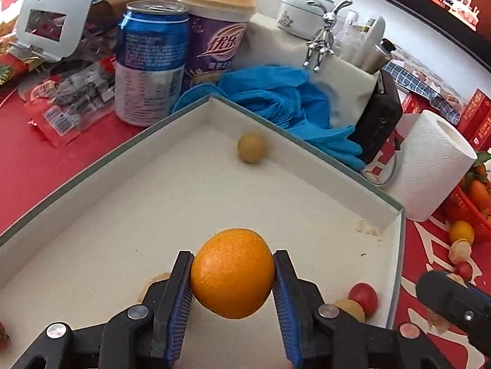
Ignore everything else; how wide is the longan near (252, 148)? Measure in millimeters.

27

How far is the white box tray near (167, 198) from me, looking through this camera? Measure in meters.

0.198

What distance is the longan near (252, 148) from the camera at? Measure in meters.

0.232

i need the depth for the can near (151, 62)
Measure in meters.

0.199

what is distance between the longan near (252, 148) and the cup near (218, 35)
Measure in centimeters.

11.0

